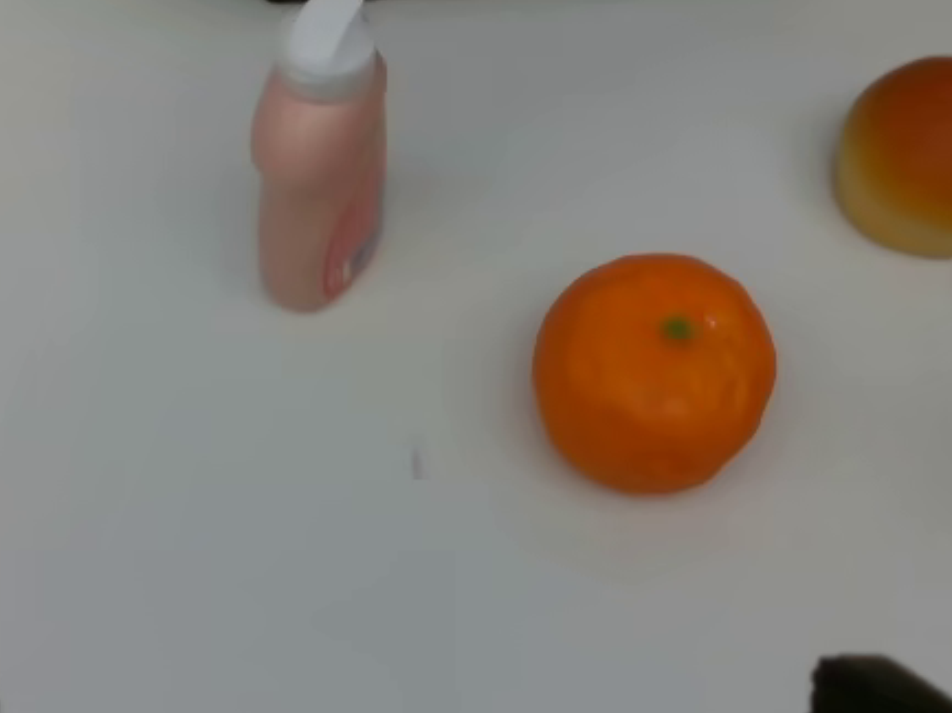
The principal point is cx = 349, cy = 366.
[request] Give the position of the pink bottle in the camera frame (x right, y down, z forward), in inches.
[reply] [-0.3, -2.7, 14.8]
